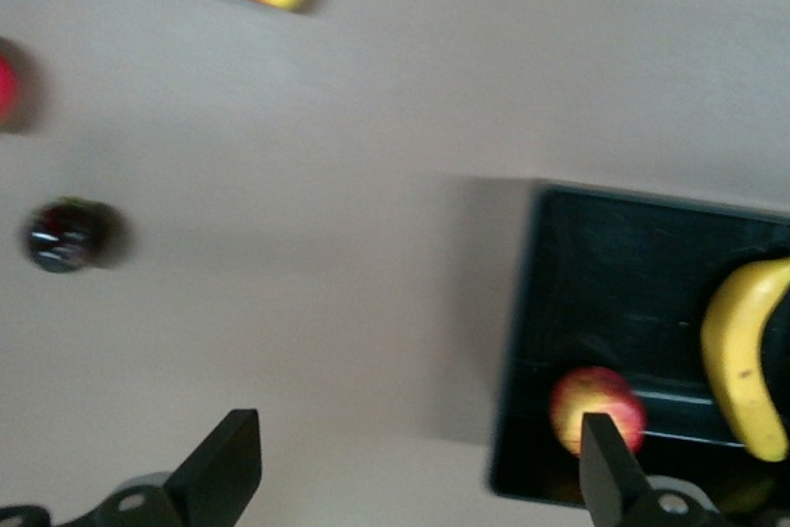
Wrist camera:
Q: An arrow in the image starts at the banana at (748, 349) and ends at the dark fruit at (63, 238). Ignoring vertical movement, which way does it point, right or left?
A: Left
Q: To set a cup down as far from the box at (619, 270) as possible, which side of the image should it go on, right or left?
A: Left
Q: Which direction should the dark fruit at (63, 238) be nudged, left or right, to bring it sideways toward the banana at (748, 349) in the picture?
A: Right
